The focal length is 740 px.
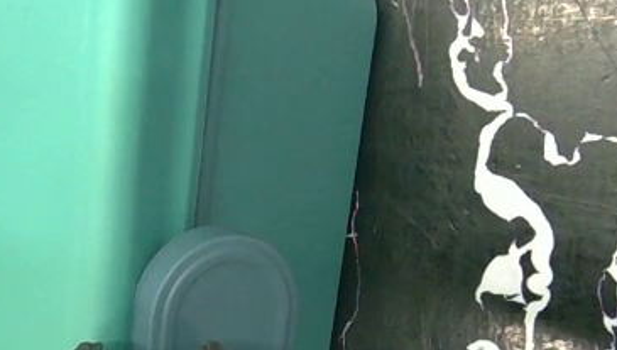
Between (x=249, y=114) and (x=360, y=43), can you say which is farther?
(x=360, y=43)

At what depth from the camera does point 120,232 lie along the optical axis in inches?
5.71

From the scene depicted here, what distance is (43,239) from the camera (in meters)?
0.15

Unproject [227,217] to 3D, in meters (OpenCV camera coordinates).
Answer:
(-0.020, 0.010, 0.176)

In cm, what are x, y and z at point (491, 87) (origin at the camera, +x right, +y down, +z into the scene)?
(5.8, -2.8, 26.6)

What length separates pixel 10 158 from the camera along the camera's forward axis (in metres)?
0.15

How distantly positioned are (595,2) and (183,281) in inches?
6.76

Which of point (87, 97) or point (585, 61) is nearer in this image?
point (87, 97)

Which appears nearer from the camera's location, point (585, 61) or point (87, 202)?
point (87, 202)

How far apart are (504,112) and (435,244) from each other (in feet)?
0.16

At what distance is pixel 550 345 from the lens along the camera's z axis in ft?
0.85

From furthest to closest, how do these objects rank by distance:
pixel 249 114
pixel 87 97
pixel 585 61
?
pixel 585 61, pixel 249 114, pixel 87 97

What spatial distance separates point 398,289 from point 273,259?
0.13m

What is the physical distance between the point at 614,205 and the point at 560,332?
44mm

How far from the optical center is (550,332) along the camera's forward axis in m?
0.26

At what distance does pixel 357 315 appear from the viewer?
0.932 feet

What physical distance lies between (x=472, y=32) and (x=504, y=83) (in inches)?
0.80

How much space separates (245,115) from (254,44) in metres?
0.02

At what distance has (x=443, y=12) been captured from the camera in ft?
0.89

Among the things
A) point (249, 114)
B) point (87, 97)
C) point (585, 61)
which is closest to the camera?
point (87, 97)

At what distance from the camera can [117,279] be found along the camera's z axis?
14.5 centimetres

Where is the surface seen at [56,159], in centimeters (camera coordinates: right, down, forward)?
(-5.2, -0.4, 14.6)

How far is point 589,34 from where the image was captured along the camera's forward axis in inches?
10.02
